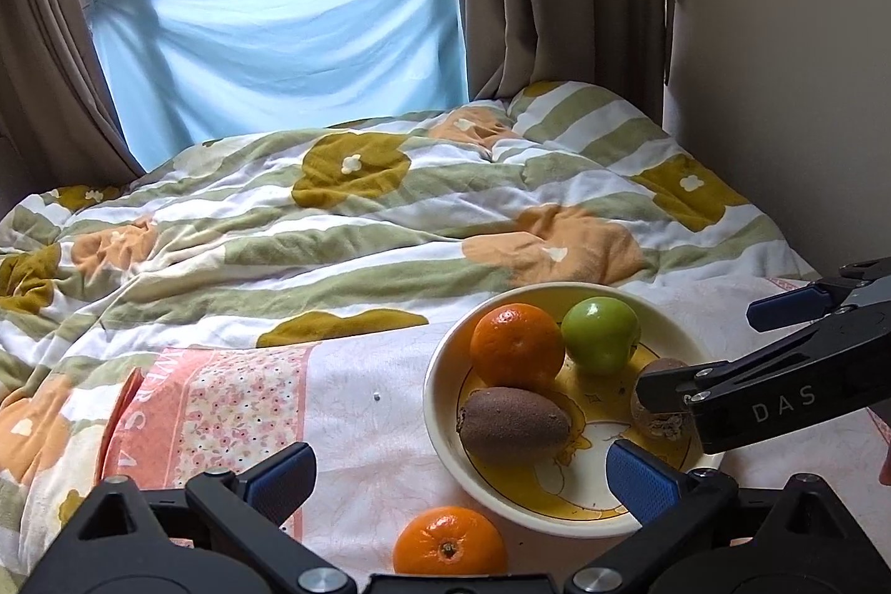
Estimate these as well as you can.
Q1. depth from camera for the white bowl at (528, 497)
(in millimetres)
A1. 267 millimetres

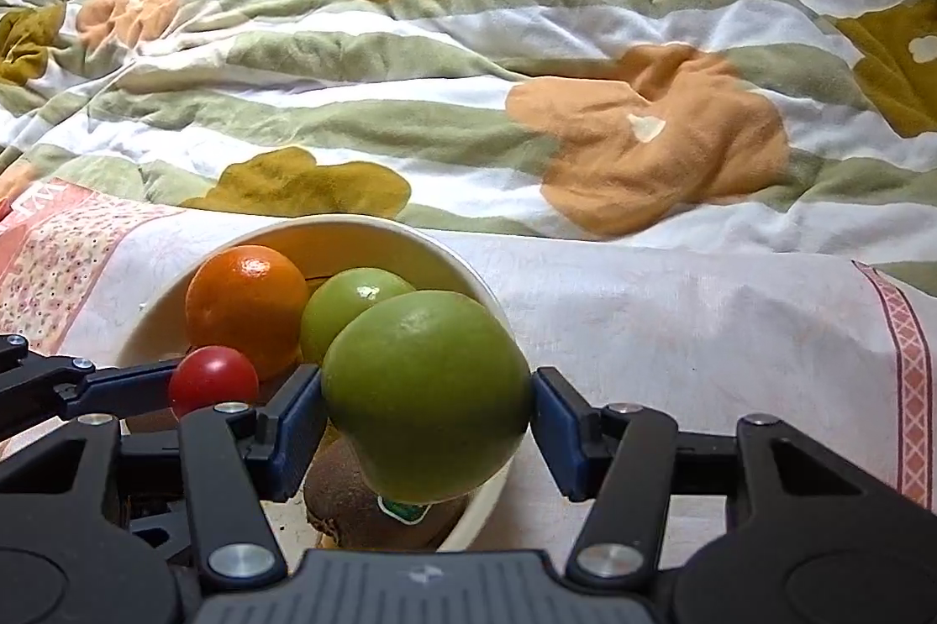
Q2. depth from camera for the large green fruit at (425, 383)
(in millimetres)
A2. 120 millimetres

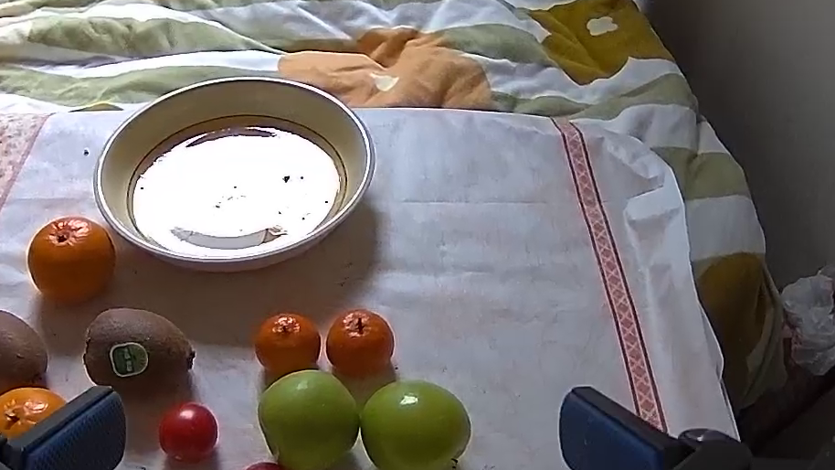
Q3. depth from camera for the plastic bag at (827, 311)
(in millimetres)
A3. 727 millimetres

